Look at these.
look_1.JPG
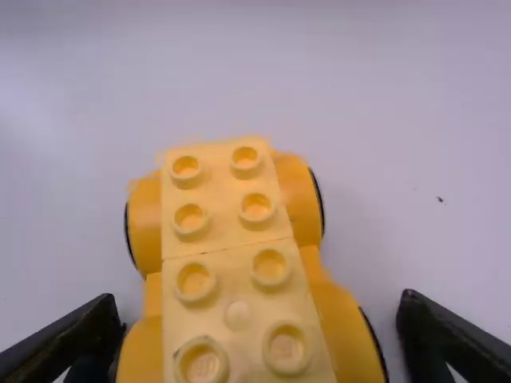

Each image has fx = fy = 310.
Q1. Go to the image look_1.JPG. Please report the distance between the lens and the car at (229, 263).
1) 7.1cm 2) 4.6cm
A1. 1

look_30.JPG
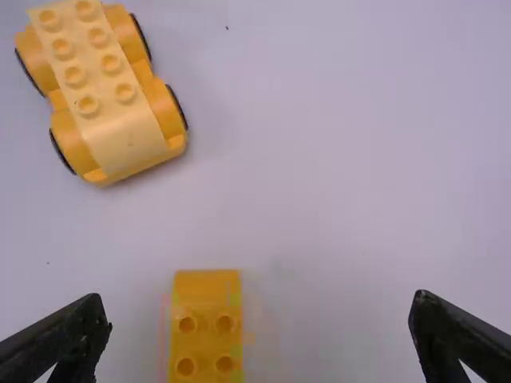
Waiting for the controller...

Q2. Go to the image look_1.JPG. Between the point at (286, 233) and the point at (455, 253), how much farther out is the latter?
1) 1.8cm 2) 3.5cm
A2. 2

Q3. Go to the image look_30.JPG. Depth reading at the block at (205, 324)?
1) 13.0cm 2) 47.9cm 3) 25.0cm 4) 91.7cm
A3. 1

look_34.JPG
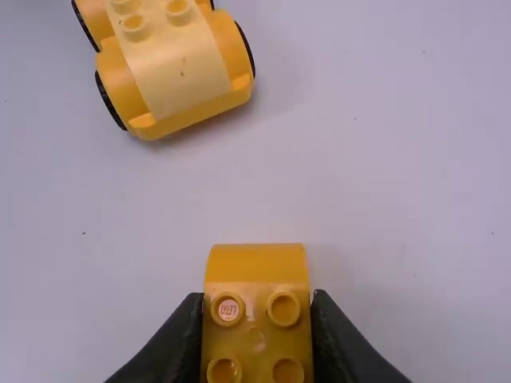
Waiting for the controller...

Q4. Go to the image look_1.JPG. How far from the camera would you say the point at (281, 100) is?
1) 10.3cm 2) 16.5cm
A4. 2

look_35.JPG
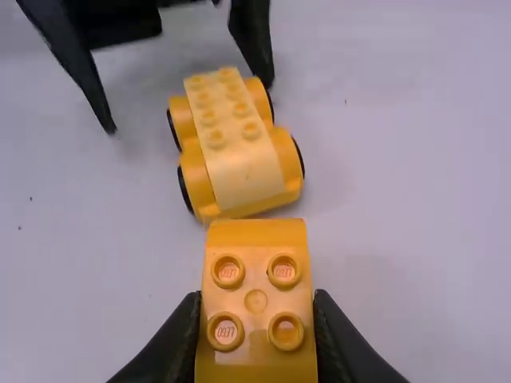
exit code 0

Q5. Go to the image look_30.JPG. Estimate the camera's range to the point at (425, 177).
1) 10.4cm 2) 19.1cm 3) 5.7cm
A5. 2

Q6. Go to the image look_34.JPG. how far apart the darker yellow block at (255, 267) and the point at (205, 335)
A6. 2.2cm

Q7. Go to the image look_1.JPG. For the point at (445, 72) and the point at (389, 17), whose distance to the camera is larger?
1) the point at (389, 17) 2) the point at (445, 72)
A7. 1

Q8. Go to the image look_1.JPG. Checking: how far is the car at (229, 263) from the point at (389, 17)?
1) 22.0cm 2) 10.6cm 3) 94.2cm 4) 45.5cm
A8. 1

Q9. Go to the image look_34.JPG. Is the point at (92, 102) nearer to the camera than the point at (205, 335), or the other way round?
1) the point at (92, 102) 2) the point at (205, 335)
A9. 2

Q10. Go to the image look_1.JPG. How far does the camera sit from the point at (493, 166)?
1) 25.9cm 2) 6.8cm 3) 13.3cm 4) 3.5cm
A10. 3

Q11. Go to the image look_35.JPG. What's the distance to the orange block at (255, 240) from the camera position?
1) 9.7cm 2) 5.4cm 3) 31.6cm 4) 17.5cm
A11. 1

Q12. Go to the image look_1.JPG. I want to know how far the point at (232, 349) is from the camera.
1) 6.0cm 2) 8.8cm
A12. 1

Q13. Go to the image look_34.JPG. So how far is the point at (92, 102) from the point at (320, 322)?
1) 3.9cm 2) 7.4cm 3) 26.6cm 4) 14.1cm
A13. 4

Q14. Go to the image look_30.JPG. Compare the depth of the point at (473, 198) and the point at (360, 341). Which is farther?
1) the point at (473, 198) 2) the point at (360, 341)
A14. 1

